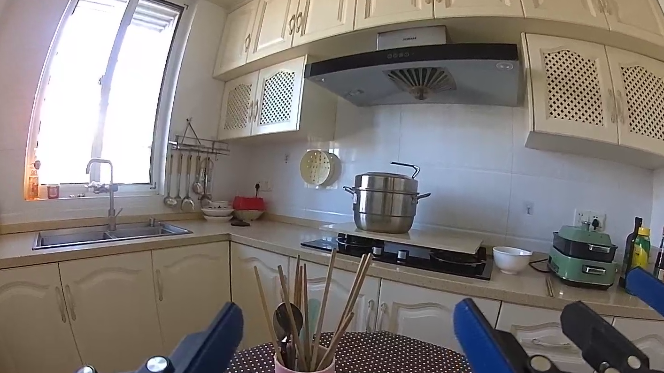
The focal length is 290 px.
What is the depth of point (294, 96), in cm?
145.1
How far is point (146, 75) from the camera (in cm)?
133.8
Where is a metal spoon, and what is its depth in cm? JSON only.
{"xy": [186, 205], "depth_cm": 166.9}
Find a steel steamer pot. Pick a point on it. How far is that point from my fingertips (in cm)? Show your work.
Where the fingertips would meet: pixel (346, 300), depth ≈ 13.1 cm
Steel steamer pot: pixel (385, 198), depth ≈ 117.9 cm
Ahead = object depth − fingertip depth = 117.9 − 13.1 = 104.8 cm
Right of the fingertips ≈ 15.9 cm
Down from the fingertips ≈ -14.4 cm
Total distance = √(ahead² + right² + down²) = √(104.8² + 15.9² + (-14.4)²) = 107.0 cm
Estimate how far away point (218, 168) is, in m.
1.869
